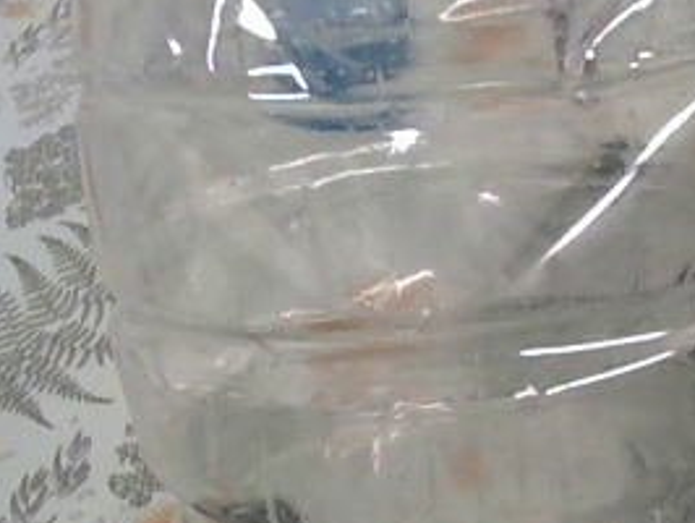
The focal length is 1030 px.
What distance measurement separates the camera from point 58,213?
562mm

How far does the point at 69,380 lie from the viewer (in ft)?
1.618

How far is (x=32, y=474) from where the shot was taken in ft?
1.520

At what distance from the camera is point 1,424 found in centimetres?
48.2

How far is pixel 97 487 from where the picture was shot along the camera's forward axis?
0.455 metres

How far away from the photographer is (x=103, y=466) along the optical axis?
46.1 centimetres

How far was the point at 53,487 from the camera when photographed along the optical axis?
458mm
